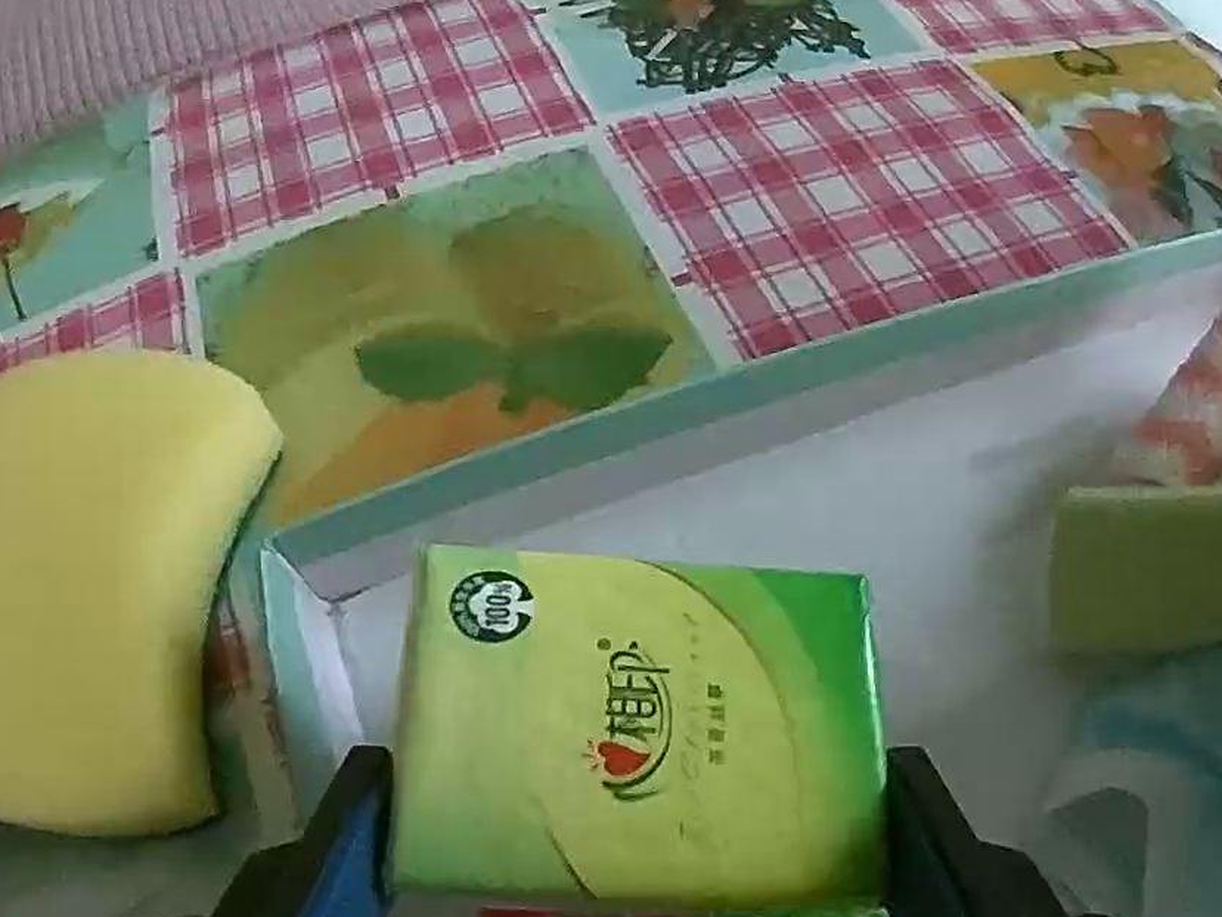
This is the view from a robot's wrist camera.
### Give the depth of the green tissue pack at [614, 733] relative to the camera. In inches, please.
4.3 in from the camera.

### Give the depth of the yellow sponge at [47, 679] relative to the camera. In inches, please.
5.5 in from the camera.

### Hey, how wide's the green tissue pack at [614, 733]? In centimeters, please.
My estimate is 6.1 cm.

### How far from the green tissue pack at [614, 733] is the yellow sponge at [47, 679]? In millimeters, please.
Around 108 mm, point to point.

